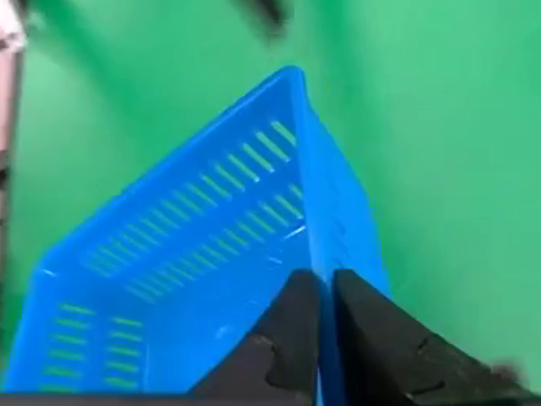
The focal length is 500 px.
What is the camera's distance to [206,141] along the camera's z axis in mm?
179

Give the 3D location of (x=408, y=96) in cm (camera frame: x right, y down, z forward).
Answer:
(11.0, -8.5, 40.2)

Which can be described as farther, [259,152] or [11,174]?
[11,174]

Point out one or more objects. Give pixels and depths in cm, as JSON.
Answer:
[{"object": "blue basket", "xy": [185, 254], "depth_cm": 22.1}]

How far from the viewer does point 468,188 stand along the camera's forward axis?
14.04 inches

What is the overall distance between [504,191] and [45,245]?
37.9 cm

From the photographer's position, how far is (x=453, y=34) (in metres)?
0.41

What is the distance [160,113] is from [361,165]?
20.1 cm

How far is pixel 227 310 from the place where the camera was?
21.3cm

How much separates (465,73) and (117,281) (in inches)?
12.17

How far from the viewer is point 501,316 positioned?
316mm

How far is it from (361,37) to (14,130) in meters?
0.36

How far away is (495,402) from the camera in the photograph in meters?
0.04

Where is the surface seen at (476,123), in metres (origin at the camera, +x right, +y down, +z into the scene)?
(0.155, -0.060, 0.376)

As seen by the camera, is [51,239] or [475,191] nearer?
[475,191]

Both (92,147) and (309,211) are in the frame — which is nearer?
(309,211)

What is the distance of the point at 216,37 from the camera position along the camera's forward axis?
493 millimetres

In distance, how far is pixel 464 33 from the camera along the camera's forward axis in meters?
0.41
